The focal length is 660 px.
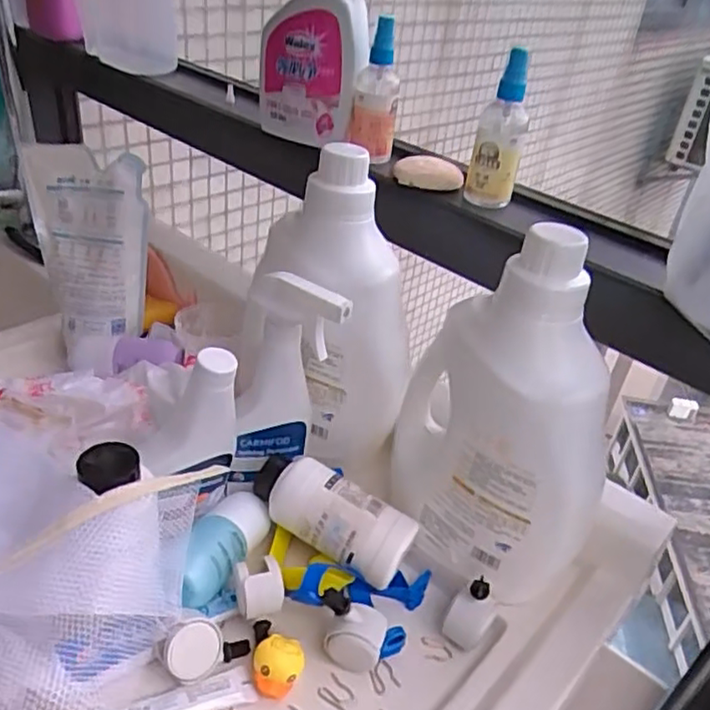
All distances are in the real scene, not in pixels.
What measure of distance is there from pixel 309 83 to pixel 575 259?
0.36 metres

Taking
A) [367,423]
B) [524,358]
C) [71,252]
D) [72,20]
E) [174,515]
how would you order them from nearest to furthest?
[524,358], [174,515], [367,423], [71,252], [72,20]

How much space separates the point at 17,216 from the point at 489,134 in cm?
66.6

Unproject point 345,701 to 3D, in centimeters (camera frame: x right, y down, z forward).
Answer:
(-0.7, 24.4, 46.6)

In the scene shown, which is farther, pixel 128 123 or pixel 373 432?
pixel 128 123

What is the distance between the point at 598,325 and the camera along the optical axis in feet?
1.84

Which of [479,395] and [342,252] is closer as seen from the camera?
[479,395]

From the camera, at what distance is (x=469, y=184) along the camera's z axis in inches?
23.58

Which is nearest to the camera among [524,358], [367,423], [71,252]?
[524,358]

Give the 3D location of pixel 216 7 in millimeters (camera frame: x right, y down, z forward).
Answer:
(-280, -705, 1339)

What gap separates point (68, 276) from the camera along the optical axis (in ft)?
2.36

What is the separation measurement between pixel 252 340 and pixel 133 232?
194 mm

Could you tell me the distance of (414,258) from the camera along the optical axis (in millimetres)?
645

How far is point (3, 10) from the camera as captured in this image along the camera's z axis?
805 mm

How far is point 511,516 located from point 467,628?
0.10 meters

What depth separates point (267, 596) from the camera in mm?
475

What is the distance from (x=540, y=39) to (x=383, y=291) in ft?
7.54

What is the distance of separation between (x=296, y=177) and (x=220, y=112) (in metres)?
0.13

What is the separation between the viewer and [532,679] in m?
0.46

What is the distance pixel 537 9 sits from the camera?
2.38 meters

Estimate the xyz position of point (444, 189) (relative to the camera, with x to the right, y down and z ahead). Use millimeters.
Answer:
(84, -156, 621)

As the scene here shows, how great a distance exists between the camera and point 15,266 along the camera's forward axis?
924mm

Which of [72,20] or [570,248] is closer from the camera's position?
[570,248]
